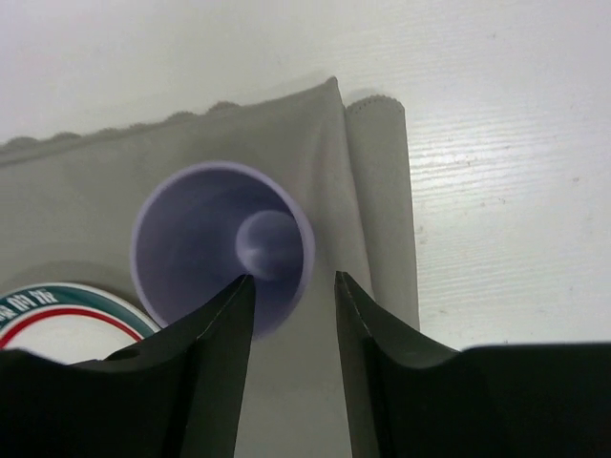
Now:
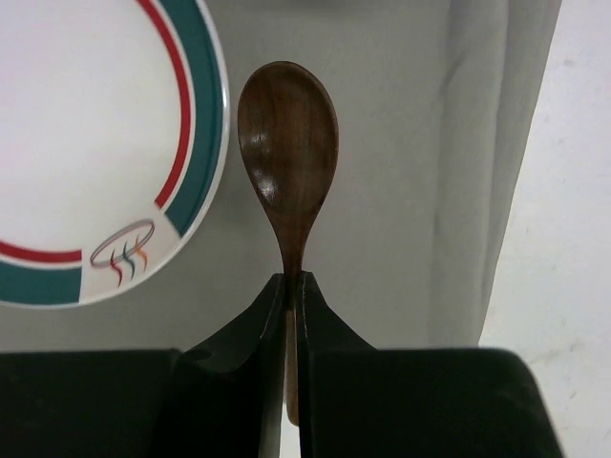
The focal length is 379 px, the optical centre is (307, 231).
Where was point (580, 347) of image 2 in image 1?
out of view
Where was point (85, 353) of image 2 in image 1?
on the gripper
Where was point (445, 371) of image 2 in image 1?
on the gripper
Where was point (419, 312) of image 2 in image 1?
out of view
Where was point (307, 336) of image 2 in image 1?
on the gripper
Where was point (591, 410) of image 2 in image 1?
out of view
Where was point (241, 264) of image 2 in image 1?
out of view
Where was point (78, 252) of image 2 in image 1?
out of view
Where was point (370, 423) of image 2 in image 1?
on the gripper
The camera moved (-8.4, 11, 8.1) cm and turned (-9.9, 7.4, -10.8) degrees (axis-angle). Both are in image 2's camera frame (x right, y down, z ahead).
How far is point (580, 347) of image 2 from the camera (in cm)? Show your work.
Same point in image 1: out of view, so can't triangulate
Depth by eye ≈ 22.9 cm
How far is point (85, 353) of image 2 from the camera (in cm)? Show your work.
Same point in image 1: it moves with the camera, so can't triangulate
Depth by eye ≈ 3.4 cm
